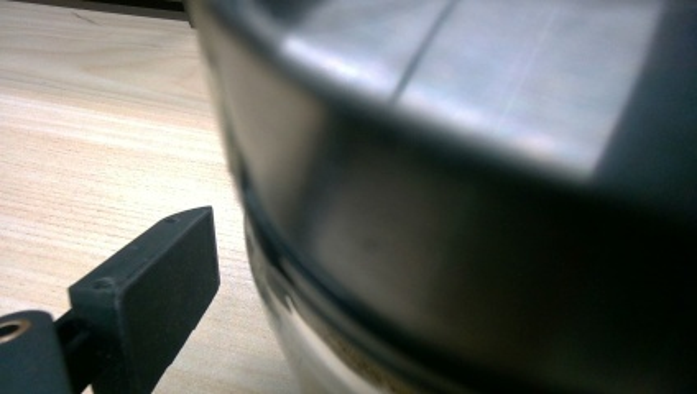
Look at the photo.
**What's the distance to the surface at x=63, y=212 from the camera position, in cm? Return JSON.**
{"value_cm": 21.7}

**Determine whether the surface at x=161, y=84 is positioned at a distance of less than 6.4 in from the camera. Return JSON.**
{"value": false}

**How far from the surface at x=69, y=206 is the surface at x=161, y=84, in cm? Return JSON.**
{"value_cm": 13.0}

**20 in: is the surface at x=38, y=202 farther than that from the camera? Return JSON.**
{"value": false}

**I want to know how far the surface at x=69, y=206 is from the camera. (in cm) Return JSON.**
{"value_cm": 22.0}

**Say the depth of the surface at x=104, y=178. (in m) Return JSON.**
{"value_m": 0.234}

